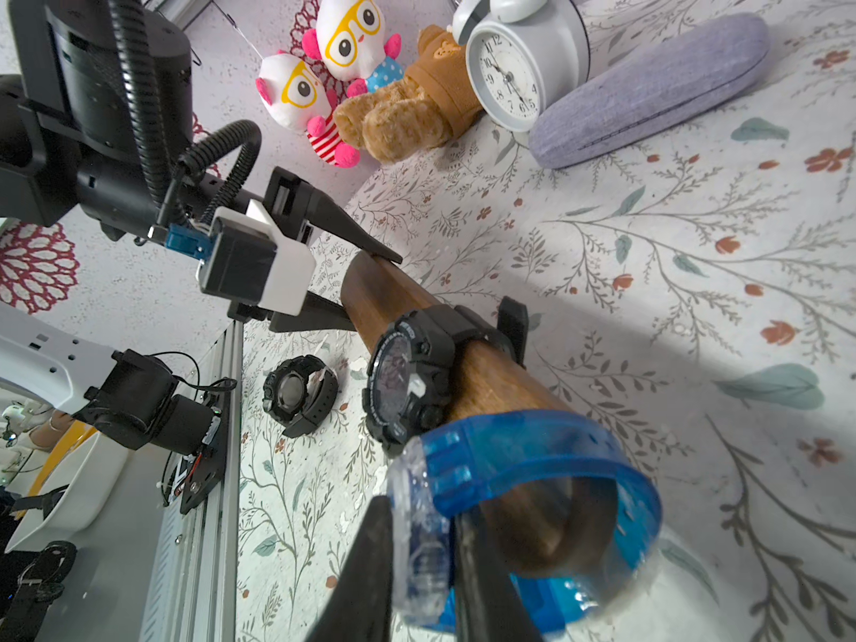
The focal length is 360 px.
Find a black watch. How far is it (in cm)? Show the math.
Pixel: (293, 399)
Endpoints: (275, 370), (323, 419)
Size in the image = sqrt((323 - 275)^2 + (419 - 370)^2) = 69 px
True size ≈ 7.0 cm
Distance = focal length * true size / size in the image = 360 * 7.0 / 69 = 36.5 cm
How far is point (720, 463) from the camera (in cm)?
15.1
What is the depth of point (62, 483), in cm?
71.3
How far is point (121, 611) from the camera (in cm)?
41.3
